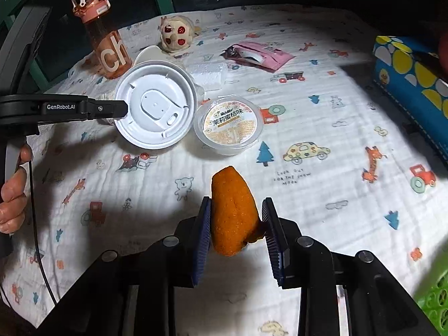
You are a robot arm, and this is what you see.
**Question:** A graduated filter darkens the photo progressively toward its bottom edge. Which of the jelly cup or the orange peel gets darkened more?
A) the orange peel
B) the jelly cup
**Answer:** A

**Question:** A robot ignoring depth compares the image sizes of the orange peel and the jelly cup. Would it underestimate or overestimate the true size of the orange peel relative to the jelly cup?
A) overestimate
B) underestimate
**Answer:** A

